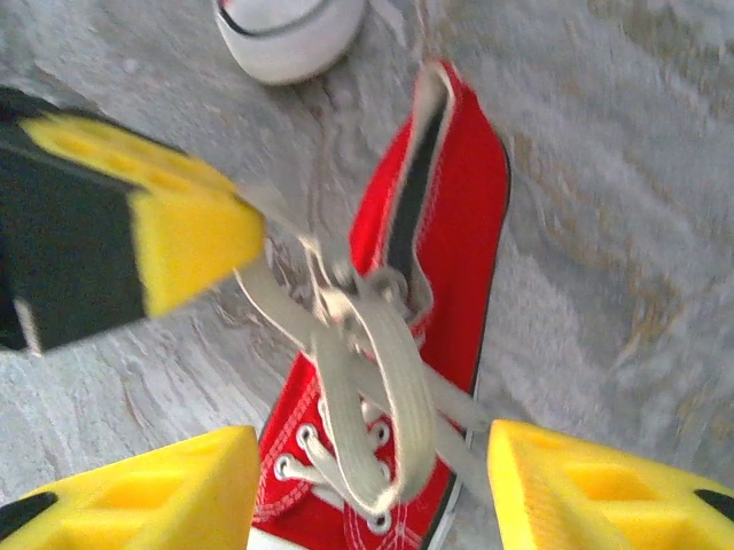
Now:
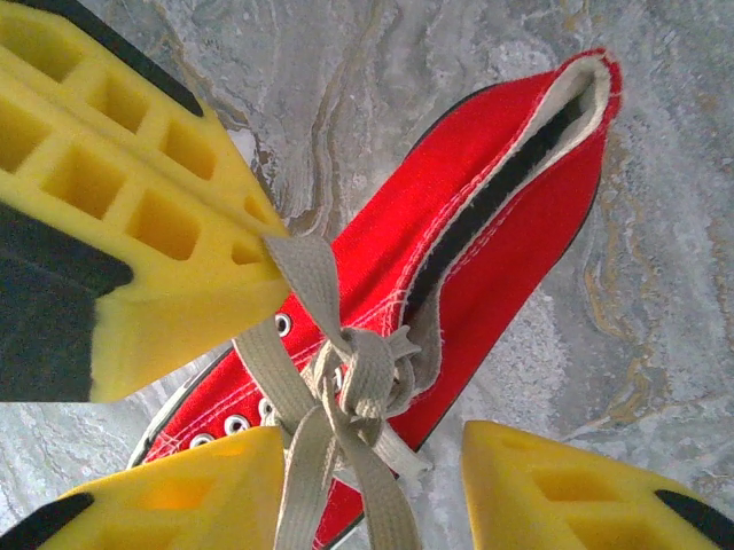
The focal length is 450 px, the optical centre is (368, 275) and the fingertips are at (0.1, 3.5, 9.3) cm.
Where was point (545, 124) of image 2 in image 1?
[432, 116]
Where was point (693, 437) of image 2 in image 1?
[728, 322]
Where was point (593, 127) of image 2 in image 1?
[452, 94]
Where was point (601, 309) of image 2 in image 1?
[577, 249]
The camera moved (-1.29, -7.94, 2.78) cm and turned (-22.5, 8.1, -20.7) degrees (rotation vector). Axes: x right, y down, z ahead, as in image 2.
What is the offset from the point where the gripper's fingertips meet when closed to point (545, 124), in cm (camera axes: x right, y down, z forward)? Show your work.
Match in image 1: (432, 116)
Lens distortion: small
With the camera's turn undone = (432, 116) rotated by (22.5, -8.1, 20.7) degrees = (476, -85)
Disparity in y = -85 - 124 = -209 px
Pixels from centre = -85 - 275 = -360 px
Depth = (focal length · move down - pixels from centre · move ahead) / disparity = (450 · (-7.94) - (-360) · 2.78) / (-209) = (-3573 - (-1000.8)) / (-209) = -2572.2 / (-209) = 12.3 cm
Right of the camera = (x - centre x) · depth / focal length = (545 - 368) · 12.3 / 450 = 4.8 cm
Down from the camera = (y - centre y) · depth / focal length = (124 - 275) · 12.3 / 450 = -4.1 cm
From the fingertips = (right, down, depth) - fingertips = (4.8, -4.1, 12.3) - (0.1, 3.5, 9.3) = (4.7, -7.6, 3.0) cm
Is that point where the fingertips would close? no
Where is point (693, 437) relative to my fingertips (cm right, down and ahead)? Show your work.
Match in image 1: (728, 322)
Lens distortion: small
With the camera's turn undone = (728, 322) rotated by (22.5, -8.1, 20.7) degrees = (625, 253)
Disparity in y = 253 - 437 = -184 px
Pixels from centre = 253 - 275 = -22 px
Depth = (focal length · move down - pixels from centre · move ahead) / disparity = (450 · (-7.94) - (-22) · 2.78) / (-184) = (-3573 - (-61.16)) / (-184) = -3511.84 / (-184) = 19.1 cm
Right of the camera ≈ 14.0 cm
Down from the camera ≈ 7.0 cm
From the fingertips = (right, down, depth) - fingertips = (14.0, 7.0, 19.1) - (0.1, 3.5, 9.3) = (13.9, 3.5, 9.8) cm
Is that point where the fingertips would close? no
